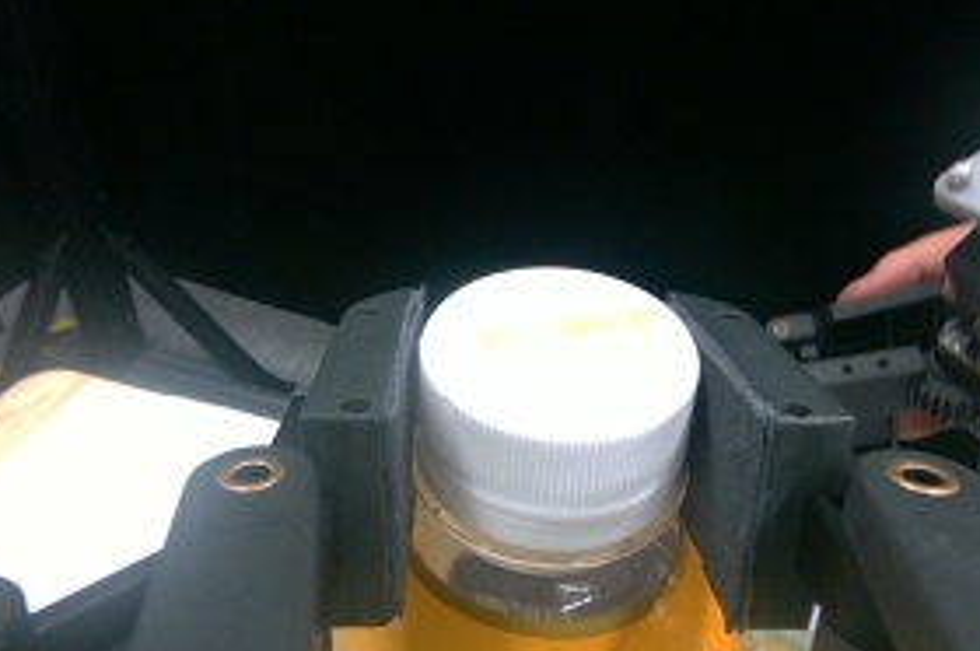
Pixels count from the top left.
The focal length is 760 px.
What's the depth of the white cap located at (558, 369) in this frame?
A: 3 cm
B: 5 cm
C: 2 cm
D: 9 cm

D: 9 cm

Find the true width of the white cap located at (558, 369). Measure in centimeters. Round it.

3 cm.

